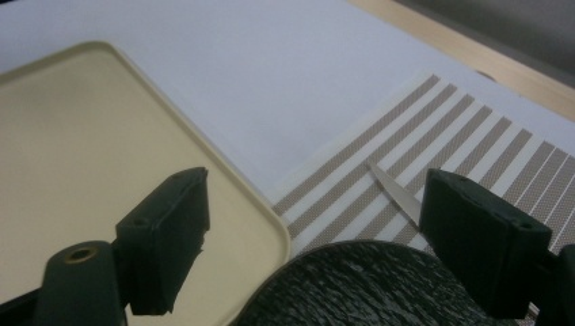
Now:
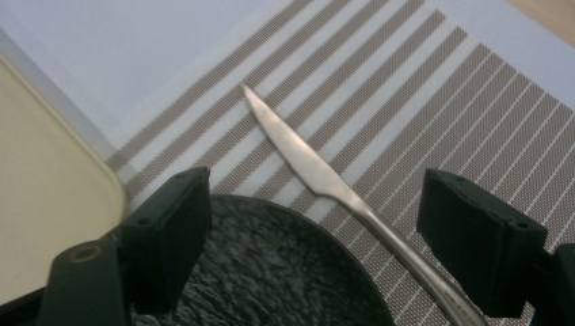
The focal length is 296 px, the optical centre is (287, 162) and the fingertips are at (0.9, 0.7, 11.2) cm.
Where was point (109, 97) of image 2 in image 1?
[265, 165]
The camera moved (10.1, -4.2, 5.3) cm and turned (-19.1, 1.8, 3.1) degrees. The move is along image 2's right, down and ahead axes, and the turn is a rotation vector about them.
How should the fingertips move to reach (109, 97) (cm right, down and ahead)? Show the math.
Match in image 1: (265, 165)
Lens distortion: small
Corrected for the turn = (265, 165) rotated by (19.1, -1.8, -3.1) degrees = (252, 64)
Parallax in x = 252 − 109 = 143 px
Pixels from centre = 252 − 287 = -35 px
Depth = (focal length × move right − pixels from centre × move ahead) ÷ parallax = (296 × 10.1 − (-35) × 5.3) ÷ 143 = (2989.6 − (-185.5)) ÷ 143 = 3175.1 ÷ 143 = 22.2 cm
Right of the camera ≈ -13.5 cm
Down from the camera ≈ -5.0 cm
From the fingertips = (right, down, depth) − fingertips = (-13.5, -5.0, 22.2) − (0.9, 0.7, 11.2) = (-14.4, -5.7, 11.0) cm
If I closed now, would that point be between the fingertips? no
